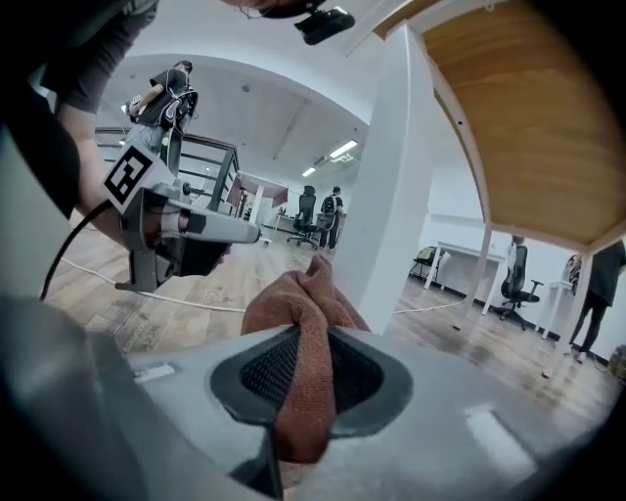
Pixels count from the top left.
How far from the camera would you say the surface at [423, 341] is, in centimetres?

~47.7 centimetres

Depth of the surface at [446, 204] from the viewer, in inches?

~90.9 inches

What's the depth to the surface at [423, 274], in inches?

~104.9 inches

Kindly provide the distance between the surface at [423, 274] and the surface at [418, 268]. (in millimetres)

~162 millimetres

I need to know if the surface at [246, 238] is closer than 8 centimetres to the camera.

no

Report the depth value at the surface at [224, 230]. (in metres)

~0.139 metres

